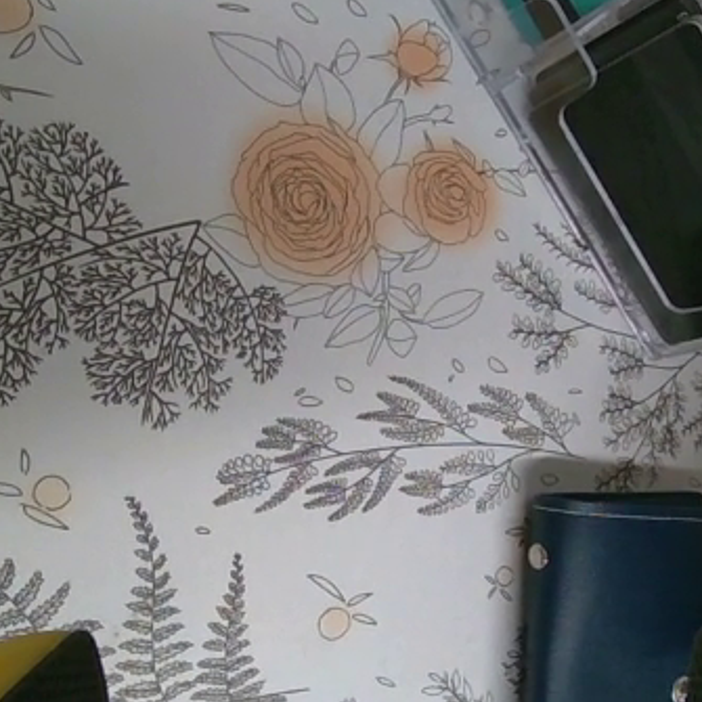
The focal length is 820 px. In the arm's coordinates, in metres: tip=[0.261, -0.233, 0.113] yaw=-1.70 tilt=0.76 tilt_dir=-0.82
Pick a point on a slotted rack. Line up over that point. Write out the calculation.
Slotted rack: at (656, 321)
Spot straight below the gripper: (160, 569)
Offset right in the picture ≈ 0.148 m
Offset up in the picture ≈ 0.064 m
Picture right, in the arm's axes = (cos(yaw), sin(yaw)) = (cos(-1.70), sin(-1.70)) = (-0.129, -0.992)
Picture up, in the arm's axes = (-sin(yaw), cos(yaw)) = (0.992, -0.129)
Move = offset right × picture right + offset up × picture up = 0.148 × (-0.129, -0.992) + 0.064 × (0.992, -0.129) = (0.044, -0.155) m
New position = tip + move = (0.261, -0.233) + (0.044, -0.155) = (0.305, -0.388) m
Length of the move = √(0.044² + (-0.155)²) = 0.161 m
Lined up to begin with (within 0.02 m)? 0.161 ≥ 0.02, so no
